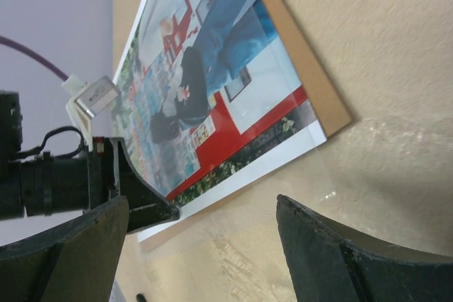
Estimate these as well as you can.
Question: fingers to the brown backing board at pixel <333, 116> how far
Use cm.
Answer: 9.5 centimetres.

